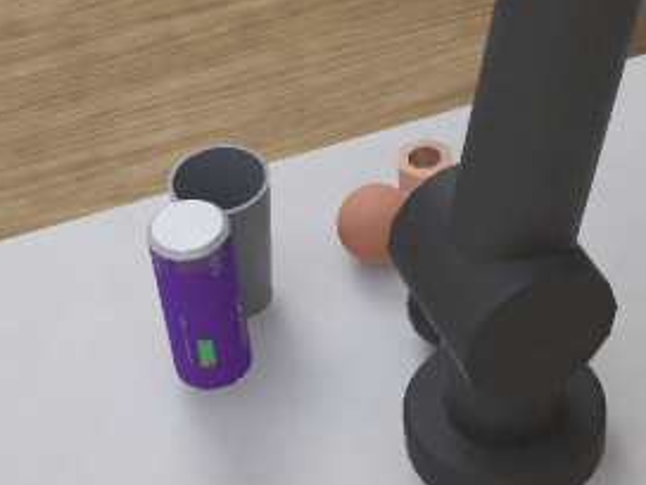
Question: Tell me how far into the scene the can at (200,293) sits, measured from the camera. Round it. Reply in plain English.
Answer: From the lens, the can at (200,293) is about 1.2 m away.

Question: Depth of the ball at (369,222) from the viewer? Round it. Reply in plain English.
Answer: Along the camera's viewing axis, the ball at (369,222) is 1.3 m out.

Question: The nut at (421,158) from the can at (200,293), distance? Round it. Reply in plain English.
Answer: Taking depth into account, the nut at (421,158) and the can at (200,293) are 0.3 m apart.

